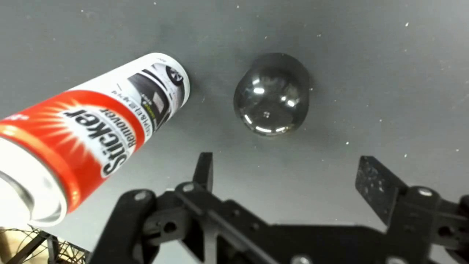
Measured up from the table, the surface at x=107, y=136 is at 11.0 cm.
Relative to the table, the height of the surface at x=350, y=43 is 0.0 cm.
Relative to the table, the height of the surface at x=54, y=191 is 14.4 cm.
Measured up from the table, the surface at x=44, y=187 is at 14.6 cm.
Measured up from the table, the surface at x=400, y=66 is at 0.0 cm.
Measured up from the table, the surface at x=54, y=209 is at 14.6 cm.
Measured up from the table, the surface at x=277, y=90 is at 4.6 cm.
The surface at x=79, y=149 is 12.7 cm above the table.
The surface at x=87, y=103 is 10.2 cm above the table.
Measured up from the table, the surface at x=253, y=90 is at 4.6 cm.
